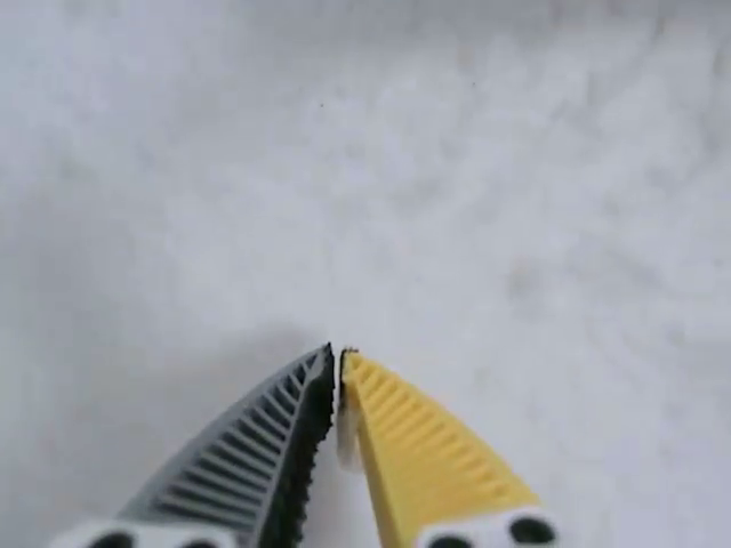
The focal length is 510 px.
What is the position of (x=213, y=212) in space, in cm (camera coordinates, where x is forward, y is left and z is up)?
(15.5, 4.6, 1.9)

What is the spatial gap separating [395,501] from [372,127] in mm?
108

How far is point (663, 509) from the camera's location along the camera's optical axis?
12.7cm

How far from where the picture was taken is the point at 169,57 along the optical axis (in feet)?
0.548

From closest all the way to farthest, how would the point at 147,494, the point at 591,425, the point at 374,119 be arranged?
the point at 147,494
the point at 591,425
the point at 374,119

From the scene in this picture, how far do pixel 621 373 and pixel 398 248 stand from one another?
0.067 m

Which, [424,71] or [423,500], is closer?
[423,500]

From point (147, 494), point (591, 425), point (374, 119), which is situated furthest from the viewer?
point (374, 119)

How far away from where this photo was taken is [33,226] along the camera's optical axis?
16.1 centimetres

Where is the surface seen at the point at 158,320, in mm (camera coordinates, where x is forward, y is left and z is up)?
(151, 61, -13)

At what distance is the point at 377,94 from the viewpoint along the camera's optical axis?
0.157m

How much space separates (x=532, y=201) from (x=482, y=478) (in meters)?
0.084

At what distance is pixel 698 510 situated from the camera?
126 millimetres

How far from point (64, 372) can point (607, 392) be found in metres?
0.151

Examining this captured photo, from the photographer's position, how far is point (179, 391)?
14.6cm

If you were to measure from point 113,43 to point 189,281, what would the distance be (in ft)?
0.283

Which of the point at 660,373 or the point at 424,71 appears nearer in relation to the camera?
the point at 660,373

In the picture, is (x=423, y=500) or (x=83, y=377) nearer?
(x=423, y=500)

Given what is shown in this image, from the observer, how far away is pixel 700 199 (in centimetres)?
14.1

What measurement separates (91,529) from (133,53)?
148 millimetres

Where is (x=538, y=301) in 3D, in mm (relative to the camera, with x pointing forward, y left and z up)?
(140, -47, -7)

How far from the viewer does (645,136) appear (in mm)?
146

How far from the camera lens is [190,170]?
0.520 feet
